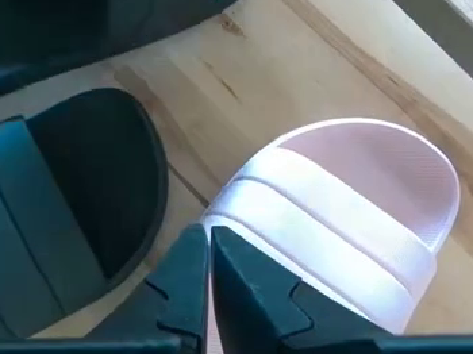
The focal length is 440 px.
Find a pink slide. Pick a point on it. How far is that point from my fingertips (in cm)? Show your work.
Where the fingertips would meet: at (218, 245), depth: about 10.9 cm
Pink slide: at (342, 199), depth: about 19.2 cm
Forward = object depth - fingertip depth = 19.2 - 10.9 = 8.3 cm
Right of the fingertips: about 6.2 cm
Down from the fingertips: about -0.6 cm
Total distance = sqrt(forward^2 + right^2 + down^2) = sqrt(8.3^2 + 6.2^2 + (-0.6)^2) = 10.4 cm
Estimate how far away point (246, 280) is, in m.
0.076
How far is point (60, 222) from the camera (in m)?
0.185
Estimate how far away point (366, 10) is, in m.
0.267
